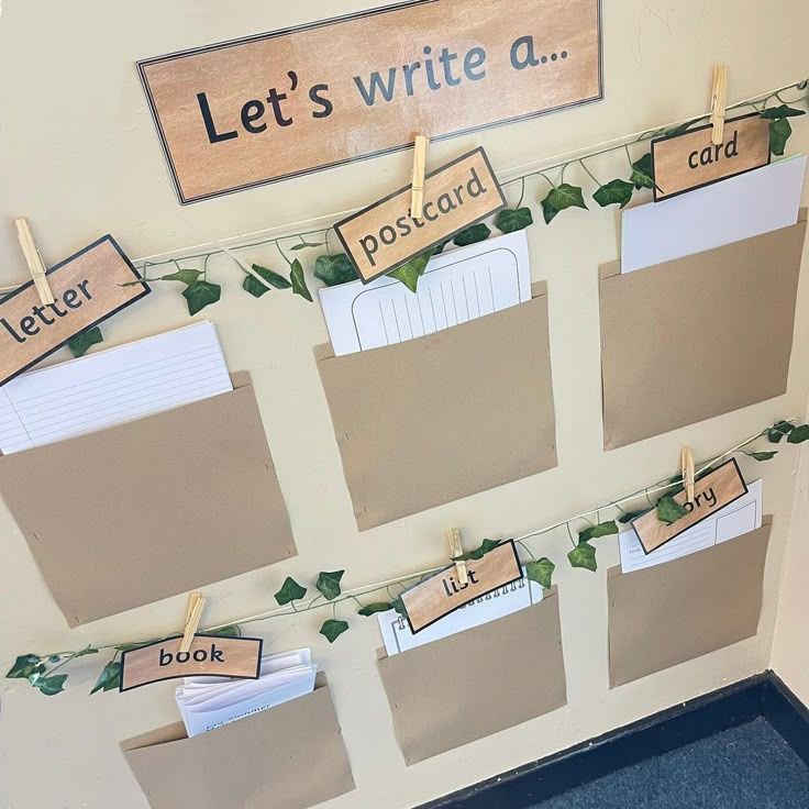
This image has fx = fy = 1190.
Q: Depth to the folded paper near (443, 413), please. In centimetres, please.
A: 125.8 centimetres
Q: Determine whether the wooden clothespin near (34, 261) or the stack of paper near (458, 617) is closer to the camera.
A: The wooden clothespin
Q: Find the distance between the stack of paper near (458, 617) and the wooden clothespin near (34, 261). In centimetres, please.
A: 66.3 centimetres
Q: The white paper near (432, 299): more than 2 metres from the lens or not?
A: No
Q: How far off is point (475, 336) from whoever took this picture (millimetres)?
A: 1226 millimetres
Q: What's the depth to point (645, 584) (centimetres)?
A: 151.8 centimetres
